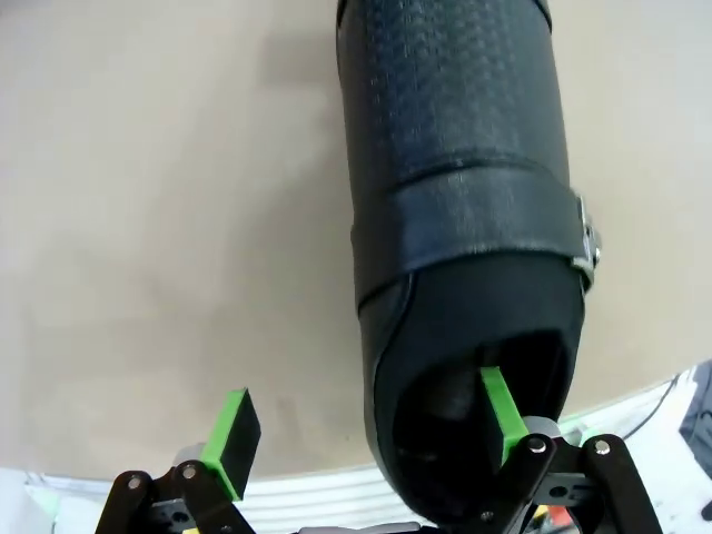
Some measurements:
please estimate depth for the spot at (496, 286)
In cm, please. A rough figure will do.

About 10 cm

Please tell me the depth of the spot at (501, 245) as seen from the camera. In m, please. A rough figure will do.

About 0.10 m

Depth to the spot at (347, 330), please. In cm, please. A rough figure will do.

About 19 cm

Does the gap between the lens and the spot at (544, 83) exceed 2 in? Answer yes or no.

Yes

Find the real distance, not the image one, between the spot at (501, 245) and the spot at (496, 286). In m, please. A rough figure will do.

About 0.01 m

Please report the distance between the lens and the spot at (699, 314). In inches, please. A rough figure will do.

About 9 in

